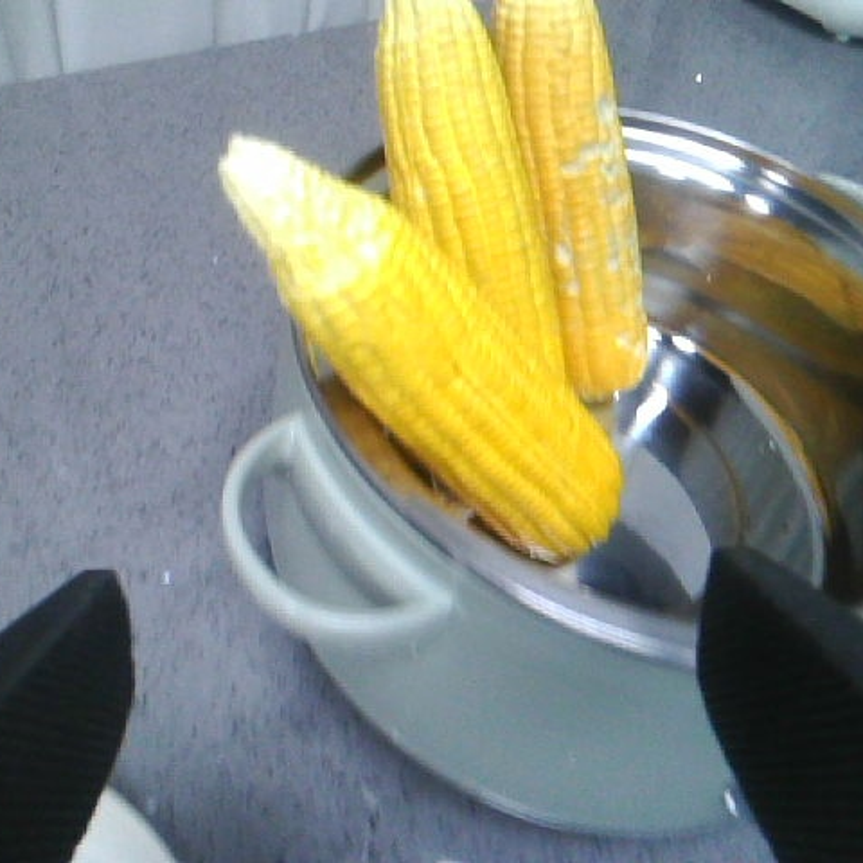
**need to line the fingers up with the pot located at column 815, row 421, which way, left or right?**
right

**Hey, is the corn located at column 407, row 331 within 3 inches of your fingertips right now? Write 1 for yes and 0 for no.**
0

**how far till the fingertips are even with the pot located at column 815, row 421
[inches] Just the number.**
8.5

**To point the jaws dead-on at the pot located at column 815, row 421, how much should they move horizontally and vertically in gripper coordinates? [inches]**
right by 6.2, then down by 2.6

